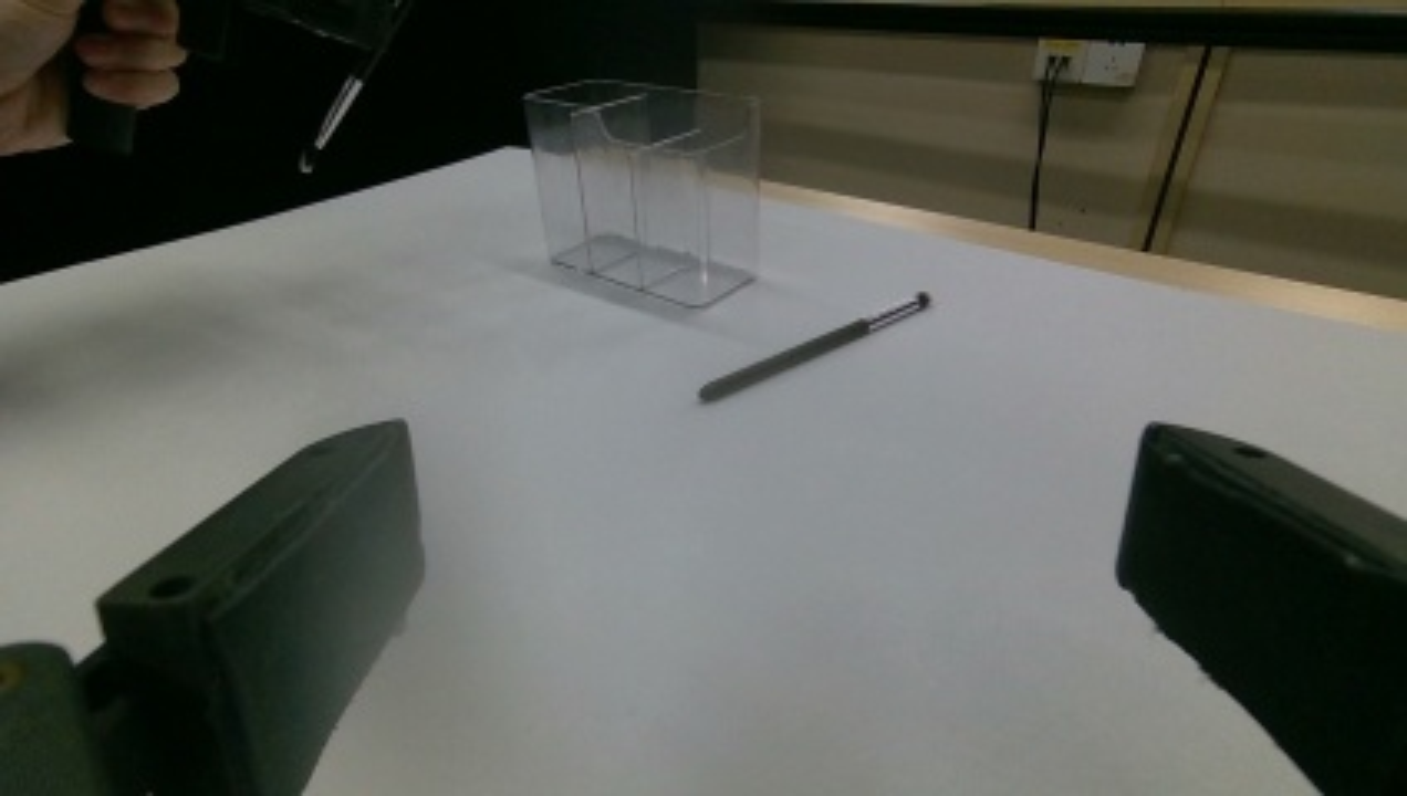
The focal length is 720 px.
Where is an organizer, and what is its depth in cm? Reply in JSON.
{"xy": [642, 147], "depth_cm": 36.1}
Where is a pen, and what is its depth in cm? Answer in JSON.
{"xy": [725, 386], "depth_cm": 32.1}
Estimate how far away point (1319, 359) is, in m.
0.33
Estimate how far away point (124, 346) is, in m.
0.38
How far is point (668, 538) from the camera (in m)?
0.25
